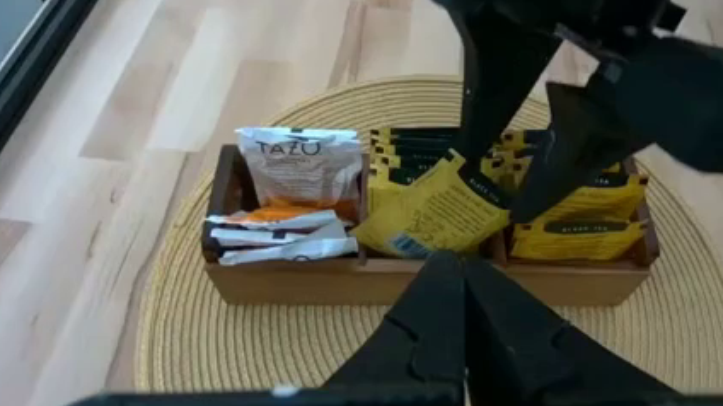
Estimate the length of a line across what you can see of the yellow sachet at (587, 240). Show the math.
True span: about 6.4 cm
Opposite edges: (514, 238), (633, 242)
Apparent span = sqrt((633 - 514)^2 + (242 - 238)^2) = 119 px
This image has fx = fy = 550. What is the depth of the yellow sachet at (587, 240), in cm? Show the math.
Depth = focal length * true span / apparent span = 550 * 6.4 / 119 = 29.6 cm
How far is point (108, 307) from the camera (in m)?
0.325
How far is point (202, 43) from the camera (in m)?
0.450
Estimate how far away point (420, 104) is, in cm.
42.4
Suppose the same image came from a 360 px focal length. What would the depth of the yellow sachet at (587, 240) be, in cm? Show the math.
Depth = focal length * true span / apparent span = 360 * 6.4 / 119 = 19.4 cm
